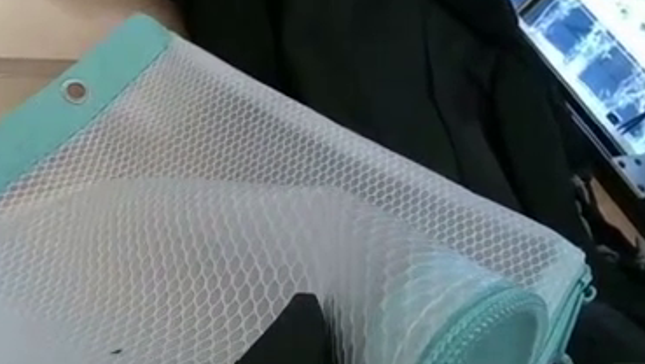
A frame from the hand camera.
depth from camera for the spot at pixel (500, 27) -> about 17.9 in
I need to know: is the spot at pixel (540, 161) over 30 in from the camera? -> nope
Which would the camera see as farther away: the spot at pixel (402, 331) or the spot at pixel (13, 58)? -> the spot at pixel (13, 58)
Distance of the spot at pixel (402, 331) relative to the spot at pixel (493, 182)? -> about 12.1 in
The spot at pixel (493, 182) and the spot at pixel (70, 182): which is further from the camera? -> the spot at pixel (493, 182)
